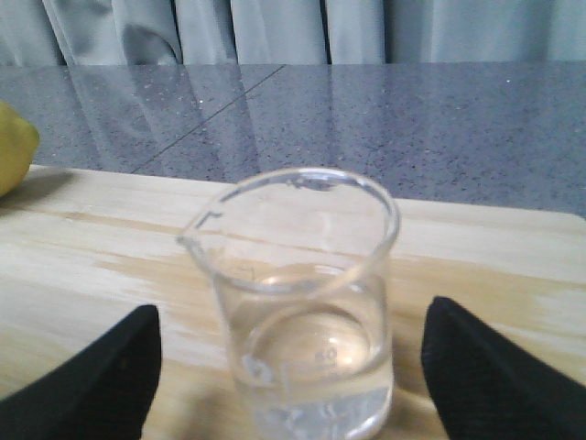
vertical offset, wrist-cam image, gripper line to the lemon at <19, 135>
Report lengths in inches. 0.9 inches up.
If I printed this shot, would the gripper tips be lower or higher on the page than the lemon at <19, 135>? Lower.
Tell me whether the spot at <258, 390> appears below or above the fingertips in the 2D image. Below.
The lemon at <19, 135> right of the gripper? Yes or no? No.
